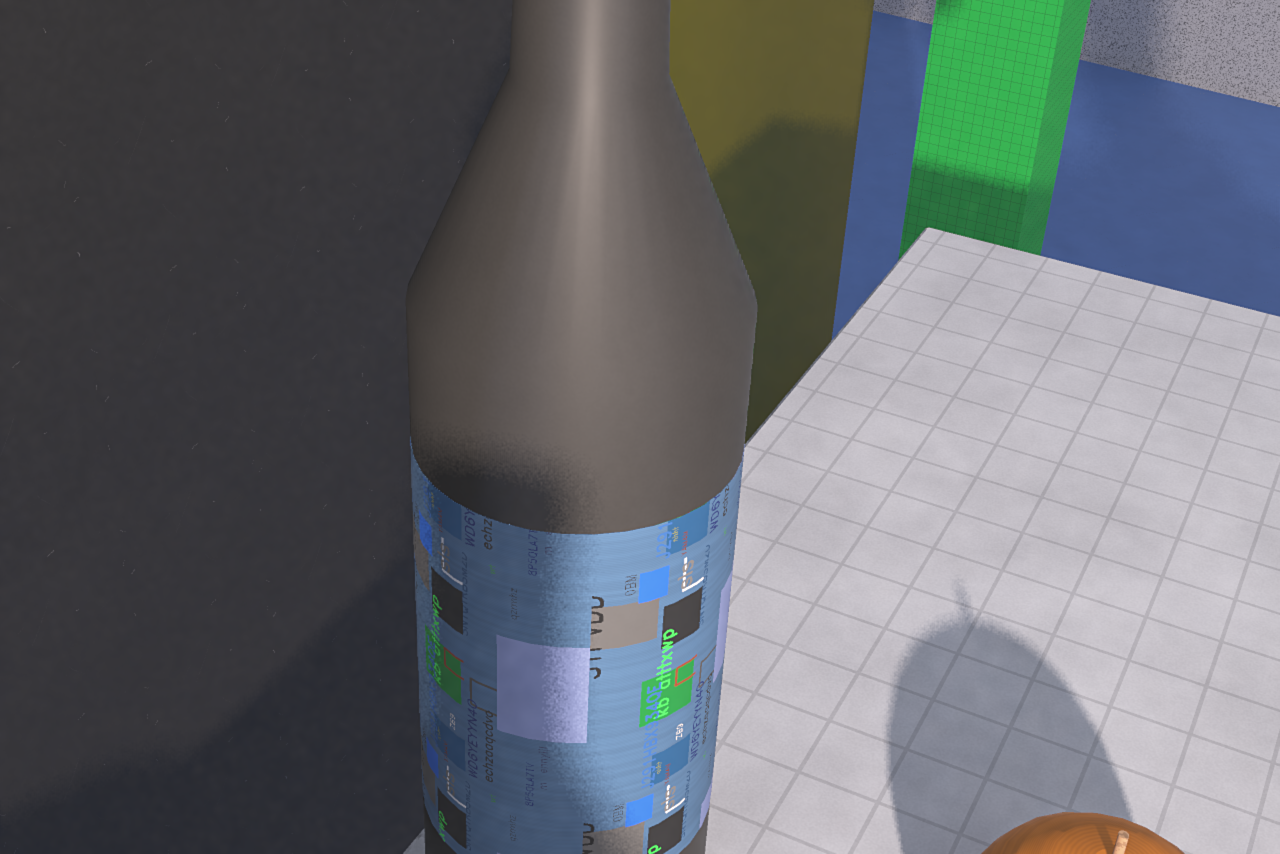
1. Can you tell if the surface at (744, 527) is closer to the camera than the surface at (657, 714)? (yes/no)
No
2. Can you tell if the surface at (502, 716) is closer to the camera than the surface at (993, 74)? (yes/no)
Yes
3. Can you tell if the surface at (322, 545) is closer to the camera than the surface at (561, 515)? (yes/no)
No
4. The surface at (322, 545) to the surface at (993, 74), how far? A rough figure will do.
About 0.89 metres
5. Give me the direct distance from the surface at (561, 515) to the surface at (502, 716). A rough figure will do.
About 0.06 metres
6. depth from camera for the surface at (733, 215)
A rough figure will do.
About 1.77 metres
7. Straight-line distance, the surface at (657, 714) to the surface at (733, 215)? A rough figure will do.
About 1.41 metres
